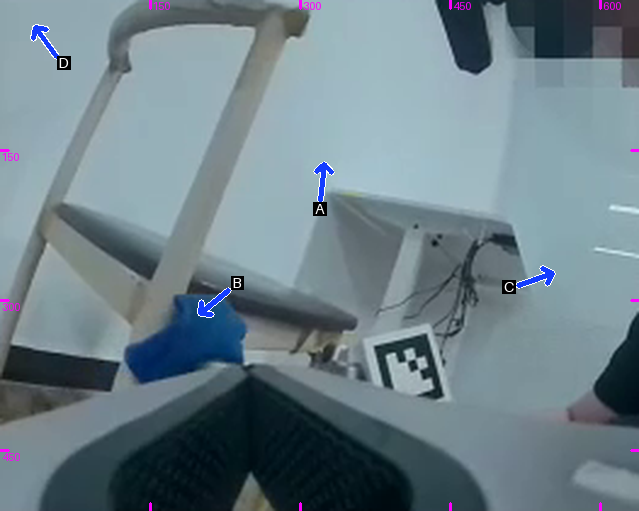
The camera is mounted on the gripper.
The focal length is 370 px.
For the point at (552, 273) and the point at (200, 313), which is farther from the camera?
the point at (552, 273)
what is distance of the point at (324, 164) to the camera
approx. 1.273 m
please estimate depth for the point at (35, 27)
approx. 0.475 m
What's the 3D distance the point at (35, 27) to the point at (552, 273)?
approx. 2.438 m
